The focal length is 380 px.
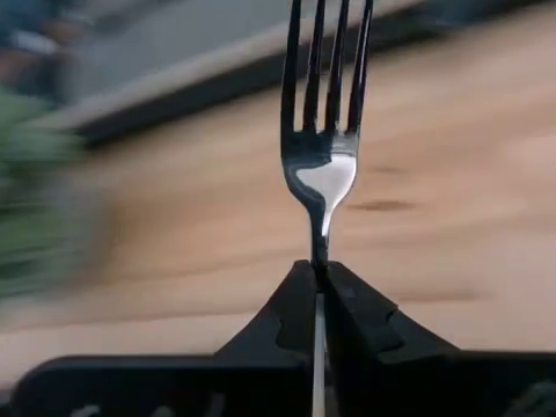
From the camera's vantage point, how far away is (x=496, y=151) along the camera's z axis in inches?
7.27

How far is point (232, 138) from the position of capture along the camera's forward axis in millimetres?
252

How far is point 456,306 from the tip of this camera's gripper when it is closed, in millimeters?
107

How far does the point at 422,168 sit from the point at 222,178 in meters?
0.12

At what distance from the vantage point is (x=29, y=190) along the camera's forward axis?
199mm

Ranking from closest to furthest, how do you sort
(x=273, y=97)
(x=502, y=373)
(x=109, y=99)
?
1. (x=502, y=373)
2. (x=273, y=97)
3. (x=109, y=99)

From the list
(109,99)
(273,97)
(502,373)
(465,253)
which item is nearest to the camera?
(502,373)

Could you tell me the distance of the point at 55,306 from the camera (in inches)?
11.52

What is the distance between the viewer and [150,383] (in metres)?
0.04

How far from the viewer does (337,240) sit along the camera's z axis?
0.21 meters

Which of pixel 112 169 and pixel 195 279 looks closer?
pixel 195 279

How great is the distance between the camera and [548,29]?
0.602 feet

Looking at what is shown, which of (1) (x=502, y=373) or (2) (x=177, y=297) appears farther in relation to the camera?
(2) (x=177, y=297)

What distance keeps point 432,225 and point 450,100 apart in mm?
68

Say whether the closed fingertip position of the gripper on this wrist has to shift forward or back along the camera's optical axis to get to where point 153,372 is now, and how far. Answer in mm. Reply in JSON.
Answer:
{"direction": "back", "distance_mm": 74}

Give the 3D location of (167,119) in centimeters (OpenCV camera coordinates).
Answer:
(-8.0, -6.4, 27.3)

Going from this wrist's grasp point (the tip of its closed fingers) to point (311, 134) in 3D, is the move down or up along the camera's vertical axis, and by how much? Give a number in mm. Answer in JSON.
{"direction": "up", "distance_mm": 41}

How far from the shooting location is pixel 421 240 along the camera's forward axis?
193mm

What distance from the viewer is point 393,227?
0.20m

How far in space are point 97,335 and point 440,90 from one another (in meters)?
0.28

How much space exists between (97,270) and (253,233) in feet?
0.43

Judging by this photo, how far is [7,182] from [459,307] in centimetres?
23.4

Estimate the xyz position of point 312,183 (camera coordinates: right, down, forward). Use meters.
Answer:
(0.010, -0.007, 0.107)

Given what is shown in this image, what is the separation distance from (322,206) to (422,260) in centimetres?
10.9

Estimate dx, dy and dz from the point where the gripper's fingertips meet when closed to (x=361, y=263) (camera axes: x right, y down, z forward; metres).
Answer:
(0.033, 0.011, 0.095)

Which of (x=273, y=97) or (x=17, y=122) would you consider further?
(x=273, y=97)

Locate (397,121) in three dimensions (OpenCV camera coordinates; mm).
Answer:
(67, -49, 208)
